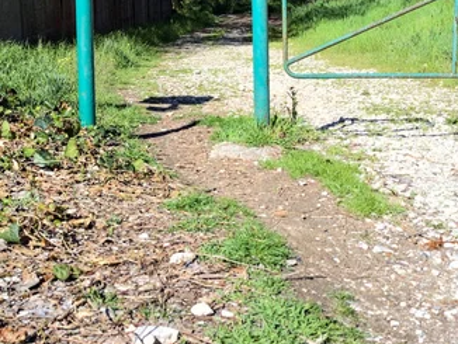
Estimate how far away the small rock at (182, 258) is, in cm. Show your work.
Endpoints: (169, 258), (196, 257)
Real span ≈ 12.5 cm
Span in pixels = √((196 - 169)² + (258 - 257)²) = 27 px
Focal length ≈ 770 px
Depth = focal length · real span / span in pixels = 770 · 12.5 / 27 = 356.5 cm
